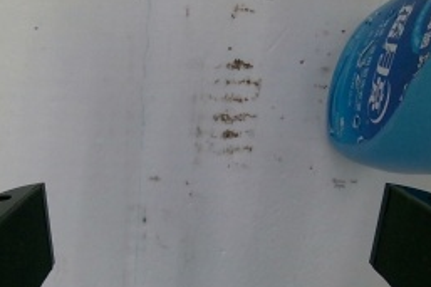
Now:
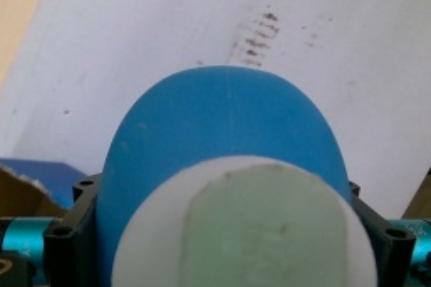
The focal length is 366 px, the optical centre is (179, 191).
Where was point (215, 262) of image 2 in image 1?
out of view
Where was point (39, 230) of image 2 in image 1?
on the gripper
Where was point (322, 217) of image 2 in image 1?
moved
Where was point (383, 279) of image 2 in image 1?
on the gripper
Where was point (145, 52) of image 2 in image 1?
[68, 191]
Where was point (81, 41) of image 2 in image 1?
out of view
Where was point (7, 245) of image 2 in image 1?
on the gripper
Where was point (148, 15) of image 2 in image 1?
[48, 135]
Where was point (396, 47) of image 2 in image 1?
out of view
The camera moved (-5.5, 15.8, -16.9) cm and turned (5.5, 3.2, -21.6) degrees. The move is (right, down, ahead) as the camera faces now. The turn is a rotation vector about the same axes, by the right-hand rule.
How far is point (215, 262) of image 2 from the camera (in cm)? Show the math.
Match in image 1: out of view, so can't triangulate
Estimated depth: about 5.8 cm
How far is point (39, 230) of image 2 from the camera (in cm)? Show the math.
Match in image 1: it moves with the camera, so can't triangulate
Estimated depth: about 8.7 cm
